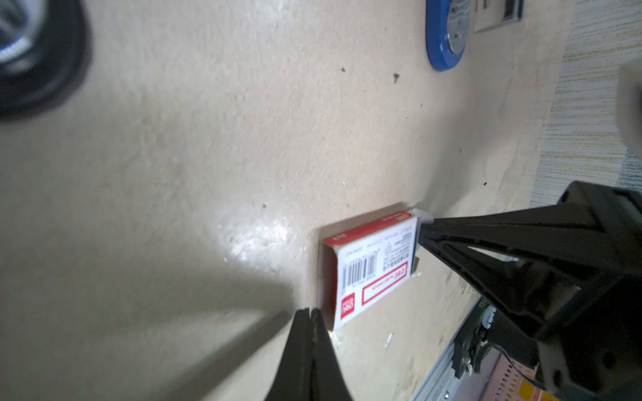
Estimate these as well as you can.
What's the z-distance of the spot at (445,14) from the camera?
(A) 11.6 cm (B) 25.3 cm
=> A
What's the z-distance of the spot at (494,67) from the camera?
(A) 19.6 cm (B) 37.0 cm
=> A
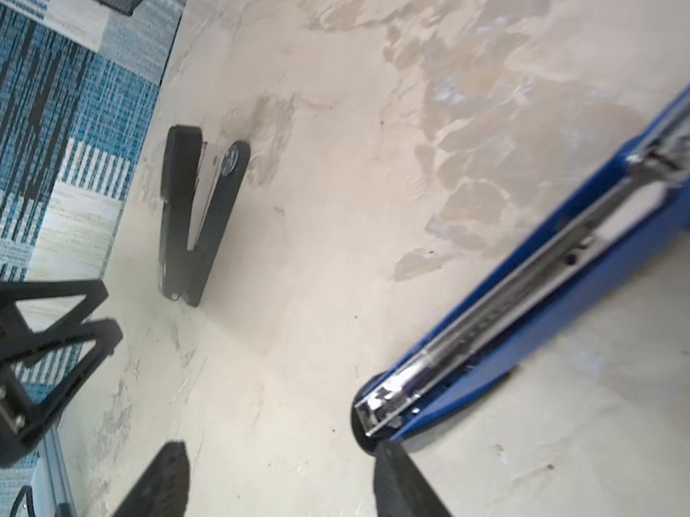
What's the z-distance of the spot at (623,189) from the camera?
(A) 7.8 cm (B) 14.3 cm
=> B
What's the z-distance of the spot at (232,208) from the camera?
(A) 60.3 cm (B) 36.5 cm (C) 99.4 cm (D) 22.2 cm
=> B
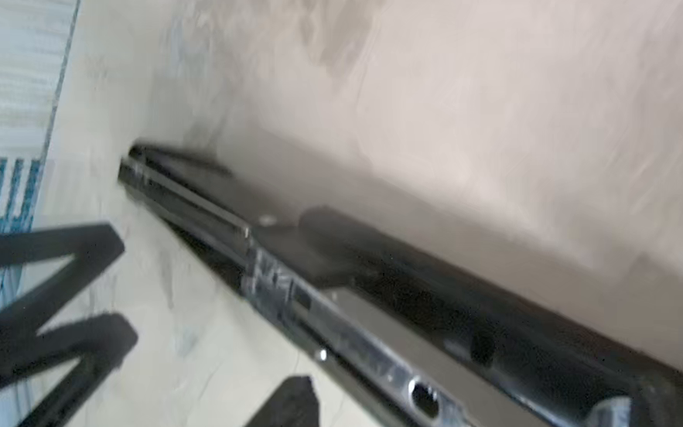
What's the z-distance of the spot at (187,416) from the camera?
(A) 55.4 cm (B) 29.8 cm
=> B
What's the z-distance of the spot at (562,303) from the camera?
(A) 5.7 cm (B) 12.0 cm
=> B
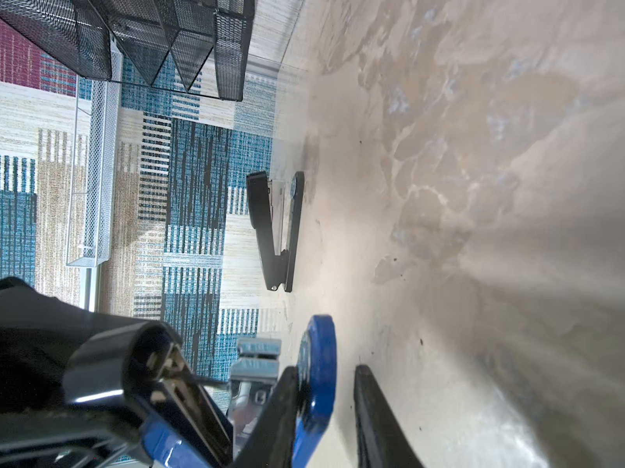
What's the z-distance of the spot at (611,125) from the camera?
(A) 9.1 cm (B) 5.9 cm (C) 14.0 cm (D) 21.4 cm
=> B
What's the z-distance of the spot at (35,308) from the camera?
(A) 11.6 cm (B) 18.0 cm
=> A
